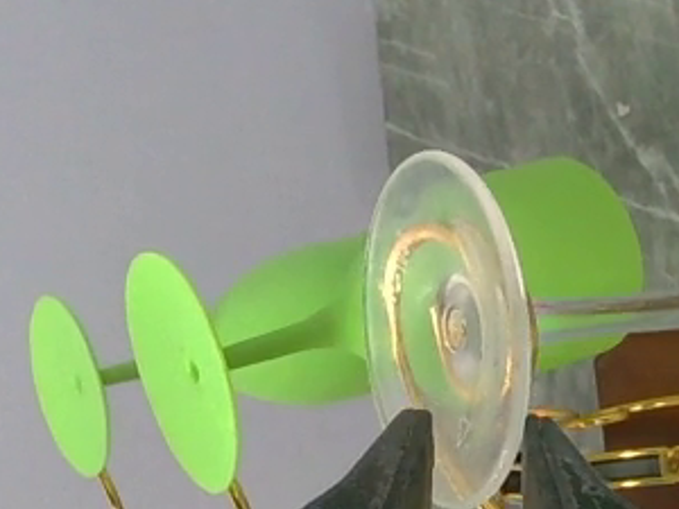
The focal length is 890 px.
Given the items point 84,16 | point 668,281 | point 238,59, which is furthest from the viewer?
point 238,59

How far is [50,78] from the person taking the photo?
23.38 inches

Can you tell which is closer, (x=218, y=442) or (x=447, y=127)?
(x=218, y=442)

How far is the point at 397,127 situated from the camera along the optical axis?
0.687m

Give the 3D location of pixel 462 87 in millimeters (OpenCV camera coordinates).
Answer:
(85, -113, 607)

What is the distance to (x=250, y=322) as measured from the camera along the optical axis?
1.321 feet

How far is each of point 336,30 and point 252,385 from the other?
1.167ft

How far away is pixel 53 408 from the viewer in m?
0.407

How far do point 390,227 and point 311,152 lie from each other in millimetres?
489

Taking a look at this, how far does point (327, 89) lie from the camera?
681 mm

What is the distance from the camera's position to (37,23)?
59.0cm

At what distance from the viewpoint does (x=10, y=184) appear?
23.03 inches

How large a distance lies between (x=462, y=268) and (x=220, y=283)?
1.582 feet

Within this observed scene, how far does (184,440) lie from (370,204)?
42.4 centimetres

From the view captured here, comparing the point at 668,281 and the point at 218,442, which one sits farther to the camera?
the point at 668,281

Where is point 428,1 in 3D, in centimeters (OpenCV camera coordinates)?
(6.4, -17.7, 63.1)

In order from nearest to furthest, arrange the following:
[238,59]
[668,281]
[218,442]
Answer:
[218,442]
[668,281]
[238,59]

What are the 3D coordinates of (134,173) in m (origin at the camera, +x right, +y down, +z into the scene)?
(-0.132, -0.053, 0.619)

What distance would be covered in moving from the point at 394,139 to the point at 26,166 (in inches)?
10.13

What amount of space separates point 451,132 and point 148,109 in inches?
8.00

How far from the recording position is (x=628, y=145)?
1.561 ft

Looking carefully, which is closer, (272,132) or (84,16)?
(84,16)

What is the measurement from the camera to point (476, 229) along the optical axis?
0.172 m
